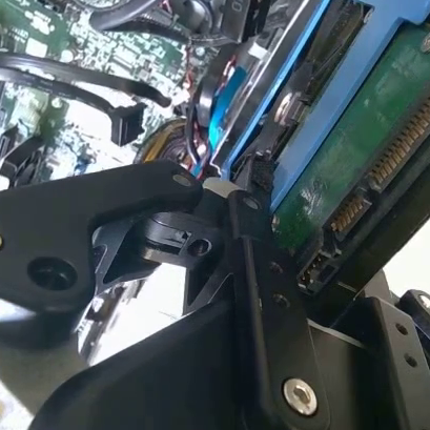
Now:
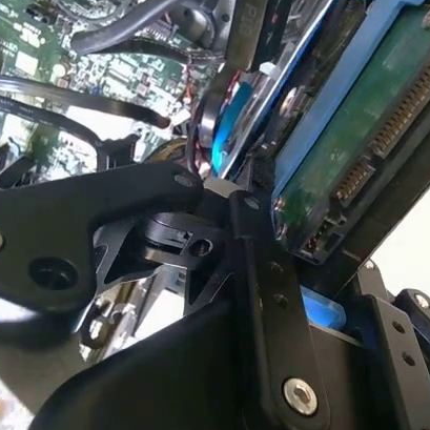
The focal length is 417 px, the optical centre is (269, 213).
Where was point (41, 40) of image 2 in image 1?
[51, 27]
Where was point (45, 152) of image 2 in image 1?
[52, 134]
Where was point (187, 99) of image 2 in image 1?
[186, 84]
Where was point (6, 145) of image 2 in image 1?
[16, 127]
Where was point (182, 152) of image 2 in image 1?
[182, 132]
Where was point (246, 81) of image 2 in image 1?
[241, 66]
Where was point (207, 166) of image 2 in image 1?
[204, 147]
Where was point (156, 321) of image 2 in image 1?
[157, 283]
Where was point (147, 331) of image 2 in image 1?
[149, 293]
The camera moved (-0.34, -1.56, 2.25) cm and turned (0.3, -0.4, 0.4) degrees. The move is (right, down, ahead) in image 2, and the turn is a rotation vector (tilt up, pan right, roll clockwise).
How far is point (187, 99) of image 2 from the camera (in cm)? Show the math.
In image 1: (186, 84)
Lens distortion: small
Without the rotation = (186, 84) rotated by (-0.3, 0.4, -0.4) degrees = (188, 87)
Shift in y = 87 - 99 = -12 px
Pixels from centre = 87 - 213 = -126 px
Depth = (focal length * move down - pixels from centre * move ahead) / shift = (417 * (-1.56) - (-126) * 2.25) / (-12) = (-650.52 - (-283.5)) / (-12) = -367.02 / (-12) = 30.6 cm
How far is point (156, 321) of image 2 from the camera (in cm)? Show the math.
In image 1: (157, 283)
Lens distortion: small
Without the rotation = (157, 283) rotated by (-0.3, 0.4, -0.4) degrees = (161, 286)
Shift in y = 286 - 321 = -35 px
Pixels from centre = 286 - 213 = 73 px
Depth = (focal length * move down - pixels from centre * move ahead) / shift = (417 * (-1.56) - 73 * 2.25) / (-35) = (-650.52 - 164.25) / (-35) = -814.77 / (-35) = 23.3 cm
